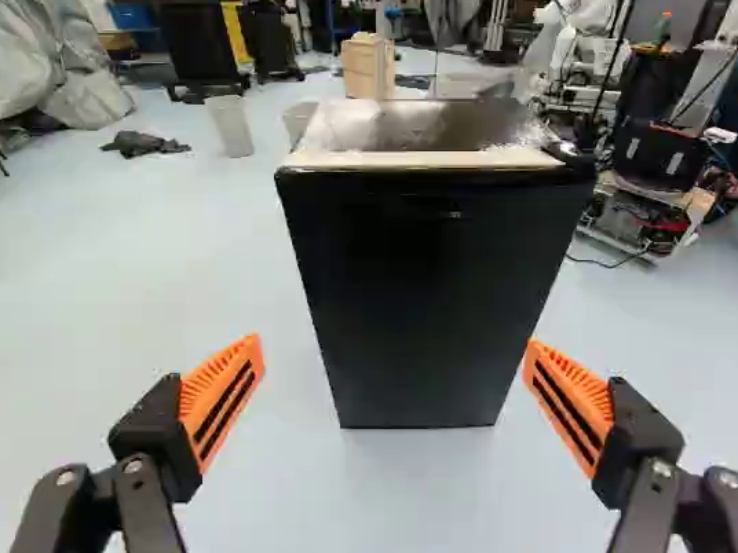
Measured from the camera, the fridge @ 419,292 is 0.6 meters away.
The camera's distance to the spot at 267,451 comes out to 1.0 meters.
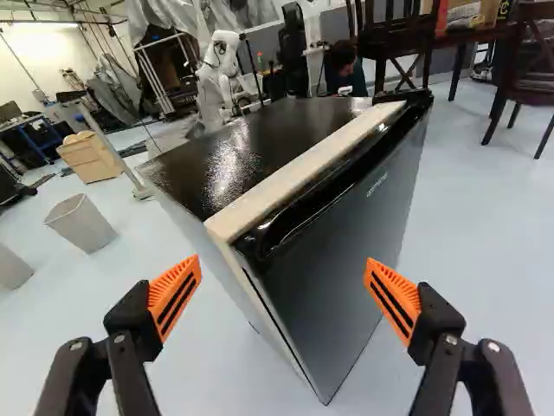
Measured from the camera, the fridge @ 338,251 is 0.3 meters away.
The camera's distance to the spot at 72,318 comes out to 1.2 meters.
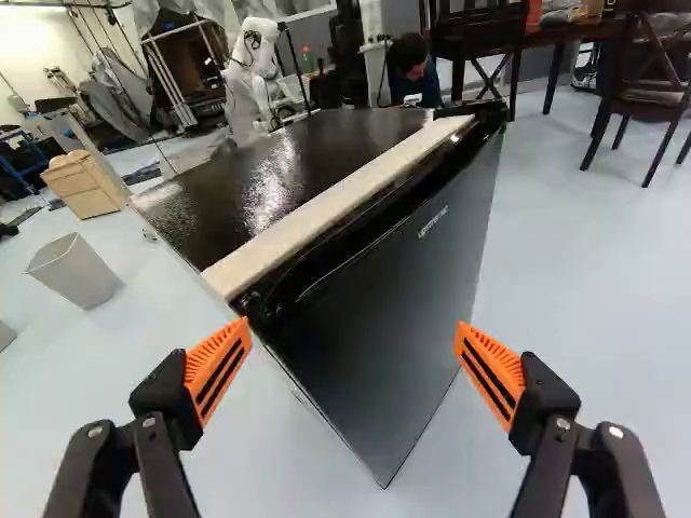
Measured from the camera, the fridge @ 378,324 is 0.3 meters away.
The camera's distance to the spot at 112,286 comes out to 1.7 meters.
